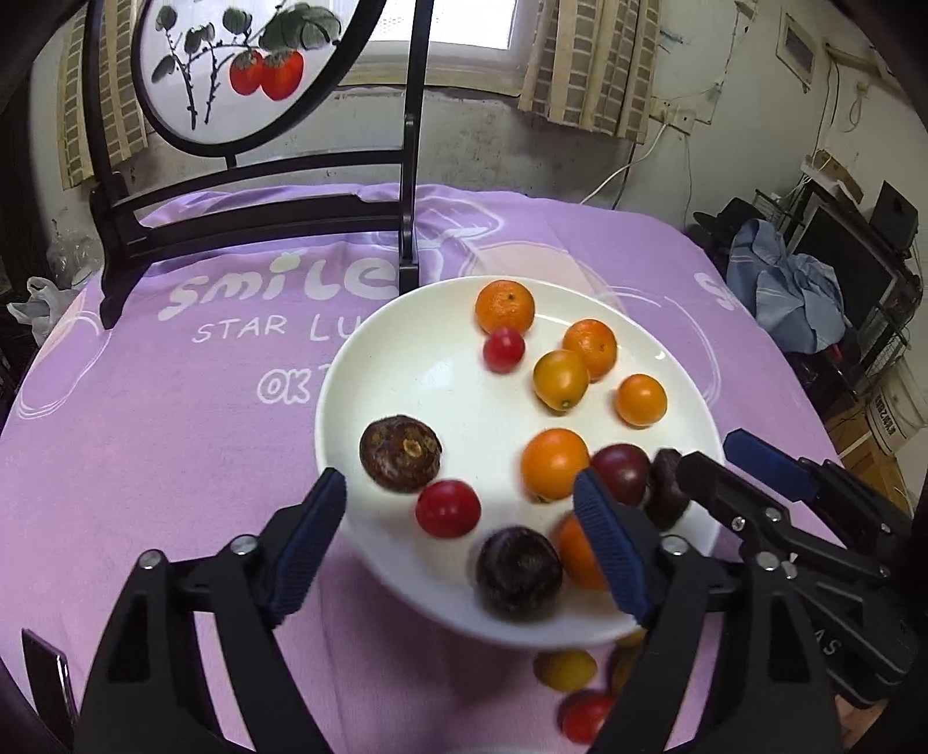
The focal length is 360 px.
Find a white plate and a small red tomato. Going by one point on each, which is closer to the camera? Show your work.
White plate: at (413, 359), depth ≈ 23.7 cm
Small red tomato: at (446, 506), depth ≈ 15.4 cm
Depths: 15.4 < 23.7
Closer to the camera: small red tomato
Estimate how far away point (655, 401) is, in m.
0.202
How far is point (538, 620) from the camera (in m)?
0.132
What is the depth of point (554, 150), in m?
0.813
